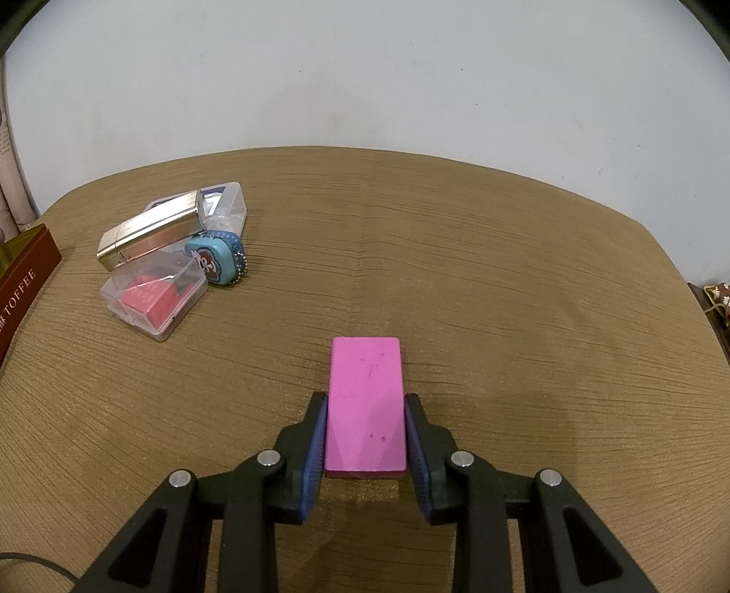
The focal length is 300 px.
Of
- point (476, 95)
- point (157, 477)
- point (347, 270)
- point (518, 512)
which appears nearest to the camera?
point (518, 512)

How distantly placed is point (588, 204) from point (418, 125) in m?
0.248

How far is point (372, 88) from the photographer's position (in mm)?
306

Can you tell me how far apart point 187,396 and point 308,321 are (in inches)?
3.17

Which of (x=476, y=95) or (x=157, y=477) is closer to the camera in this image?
(x=157, y=477)

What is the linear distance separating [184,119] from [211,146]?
0.072 metres

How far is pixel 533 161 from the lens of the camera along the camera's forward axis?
32.9 centimetres

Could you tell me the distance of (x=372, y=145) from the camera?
36.2 centimetres

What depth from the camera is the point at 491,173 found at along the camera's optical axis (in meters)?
0.327

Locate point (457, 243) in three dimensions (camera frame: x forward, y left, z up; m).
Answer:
(0.219, -0.070, 0.041)

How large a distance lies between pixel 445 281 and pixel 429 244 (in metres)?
0.039

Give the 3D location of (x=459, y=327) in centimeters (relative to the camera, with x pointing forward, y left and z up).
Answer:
(16.5, -5.4, -1.8)

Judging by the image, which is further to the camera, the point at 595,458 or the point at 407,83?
the point at 407,83

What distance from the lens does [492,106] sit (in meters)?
0.293

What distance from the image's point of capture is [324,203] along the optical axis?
25.5 cm

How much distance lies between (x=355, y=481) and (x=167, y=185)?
1.317ft

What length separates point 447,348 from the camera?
0.156 m

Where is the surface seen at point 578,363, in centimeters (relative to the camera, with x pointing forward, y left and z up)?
(14.7, -13.2, -3.9)

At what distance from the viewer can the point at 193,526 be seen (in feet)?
0.158

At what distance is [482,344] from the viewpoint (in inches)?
6.19

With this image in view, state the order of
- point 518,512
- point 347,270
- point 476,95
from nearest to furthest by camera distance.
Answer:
point 518,512 → point 347,270 → point 476,95

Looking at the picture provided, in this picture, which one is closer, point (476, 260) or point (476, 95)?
point (476, 260)

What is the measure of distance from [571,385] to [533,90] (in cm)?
34.3
